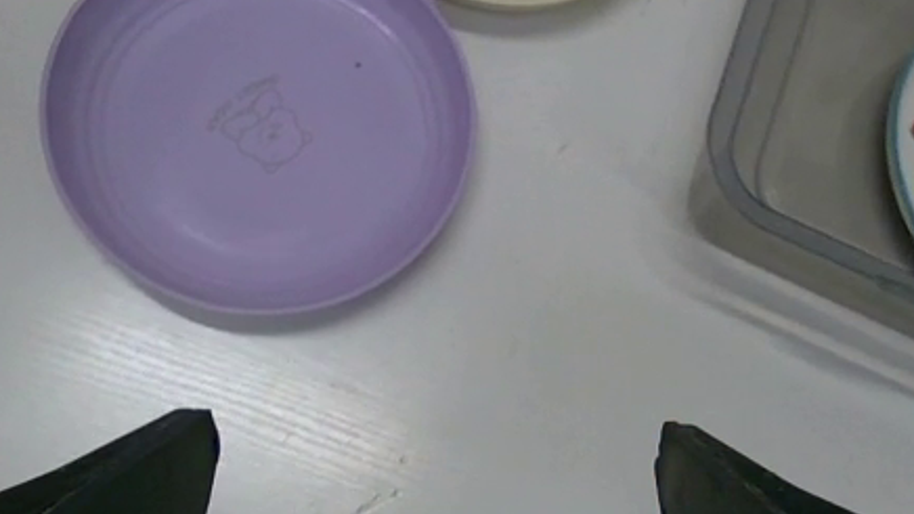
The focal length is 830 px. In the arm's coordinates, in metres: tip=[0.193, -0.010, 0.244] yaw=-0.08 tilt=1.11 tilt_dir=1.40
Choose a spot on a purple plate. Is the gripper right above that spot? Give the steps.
Purple plate: pixel (260, 112)
Where the gripper would land: (357, 490)
Error right in the image ≈ -0.054 m
Error up in the image ≈ 0.182 m
Image right, in the arm's axes = (cos(yaw), sin(yaw)) = (cos(-0.08), sin(-0.08)) = (0.997, -0.080)
Image up, in the arm's axes = (-sin(yaw), cos(yaw)) = (0.080, 0.997)
Move = error right · image right + error up · image up = -0.054 · (0.997, -0.080) + 0.182 · (0.080, 0.997) = (-0.039, 0.186) m
Target = tip + move = (0.193, -0.010) + (-0.039, 0.186) = (0.154, 0.176) m
Length of the move = √((-0.039)² + 0.186²) = 0.190 m
Lined up (within 0.02 m)? 0.190 ≥ 0.02, so no
